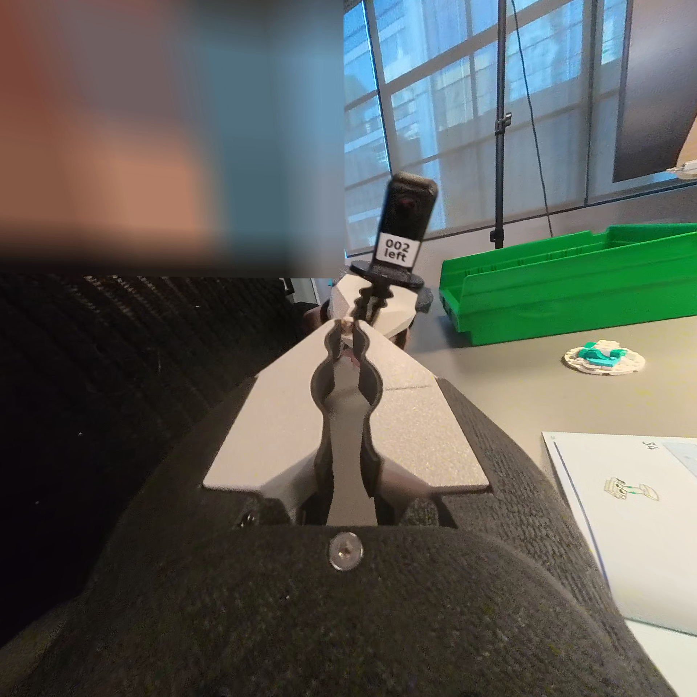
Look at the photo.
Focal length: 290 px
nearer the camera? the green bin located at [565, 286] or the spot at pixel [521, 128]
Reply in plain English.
Of the spot at pixel [521, 128] and the green bin located at [565, 286], the one nearer the lens is the green bin located at [565, 286].
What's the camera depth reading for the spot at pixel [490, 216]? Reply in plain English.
Looking through the camera, the spot at pixel [490, 216] is about 8.7 feet away.
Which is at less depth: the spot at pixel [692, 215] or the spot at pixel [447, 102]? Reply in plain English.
Comparing the spot at pixel [692, 215] with the spot at pixel [447, 102], the nearer to the camera is the spot at pixel [692, 215].
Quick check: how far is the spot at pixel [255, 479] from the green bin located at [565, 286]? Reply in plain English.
The green bin located at [565, 286] lies at a distance from the spot at pixel [255, 479] of about 1.4 feet.
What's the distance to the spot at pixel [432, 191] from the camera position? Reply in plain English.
The z-distance from the camera to the spot at pixel [432, 191] is 0.8 feet.
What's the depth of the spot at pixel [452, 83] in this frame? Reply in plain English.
The distance from the camera to the spot at pixel [452, 83] comes out to 7.9 feet.
